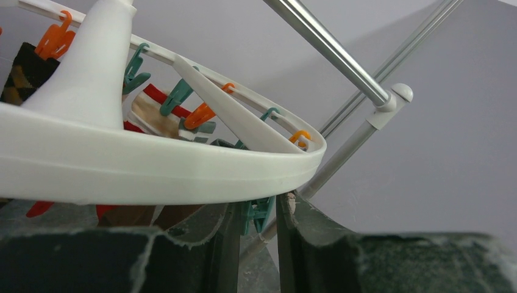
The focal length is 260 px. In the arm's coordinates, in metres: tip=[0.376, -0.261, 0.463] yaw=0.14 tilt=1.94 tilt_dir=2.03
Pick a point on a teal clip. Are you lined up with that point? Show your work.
Teal clip: at (181, 91)
Where the gripper would land if lowered vertically: (259, 180)
Gap right in the image ≈ -0.084 m
Gap up in the image ≈ 0.195 m
Image right, in the arm's axes = (cos(yaw), sin(yaw)) = (cos(0.14), sin(0.14)) = (0.990, 0.140)
Image up, in the arm's axes = (-sin(yaw), cos(yaw)) = (-0.140, 0.990)
Move = gap right × image right + gap up × image up = -0.084 × (0.990, 0.140) + 0.195 × (-0.140, 0.990) = (-0.110, 0.181) m
Goal = tip + move = (0.376, -0.261) + (-0.110, 0.181) = (0.266, -0.080) m
Length of the move = √((-0.110)² + 0.181²) = 0.212 m
Lined up (within 0.02 m)? 0.212 ≥ 0.02, so no
